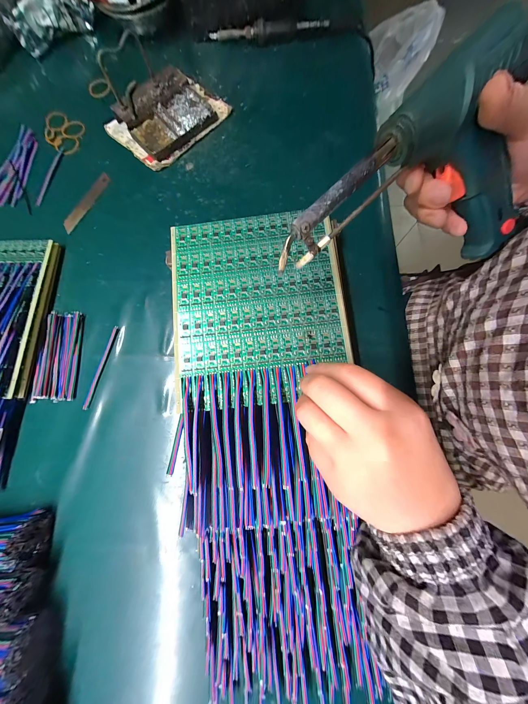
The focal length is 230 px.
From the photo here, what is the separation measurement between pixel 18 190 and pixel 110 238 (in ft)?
0.51

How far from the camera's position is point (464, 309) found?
0.21 metres

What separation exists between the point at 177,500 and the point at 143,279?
25.5 cm

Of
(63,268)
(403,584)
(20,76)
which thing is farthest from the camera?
(20,76)

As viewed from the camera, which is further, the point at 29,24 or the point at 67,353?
the point at 29,24

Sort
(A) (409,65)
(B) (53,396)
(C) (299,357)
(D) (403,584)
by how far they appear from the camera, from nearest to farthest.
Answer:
(D) (403,584) → (C) (299,357) → (B) (53,396) → (A) (409,65)

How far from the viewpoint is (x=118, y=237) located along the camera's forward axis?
302 mm

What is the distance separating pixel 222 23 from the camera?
0.35 meters

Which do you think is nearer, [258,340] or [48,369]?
[258,340]

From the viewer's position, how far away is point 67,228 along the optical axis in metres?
0.30

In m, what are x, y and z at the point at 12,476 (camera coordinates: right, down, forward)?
(-0.267, 0.132, 0.242)

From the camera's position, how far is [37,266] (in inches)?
10.89

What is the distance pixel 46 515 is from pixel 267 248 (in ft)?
1.14

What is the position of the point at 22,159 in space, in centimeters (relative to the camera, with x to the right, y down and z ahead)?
(-35.1, -27.9, 33.0)

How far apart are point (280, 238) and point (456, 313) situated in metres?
0.19

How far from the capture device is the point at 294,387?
20.7 cm

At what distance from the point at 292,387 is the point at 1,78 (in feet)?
2.30

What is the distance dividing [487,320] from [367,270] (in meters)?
0.13

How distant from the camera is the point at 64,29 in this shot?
1.202ft

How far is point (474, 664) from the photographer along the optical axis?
0.11 meters

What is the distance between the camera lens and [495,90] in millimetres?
127

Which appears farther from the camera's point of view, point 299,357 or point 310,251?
point 299,357

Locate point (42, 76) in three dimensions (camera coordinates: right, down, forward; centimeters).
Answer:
(-38.1, -47.2, 39.0)
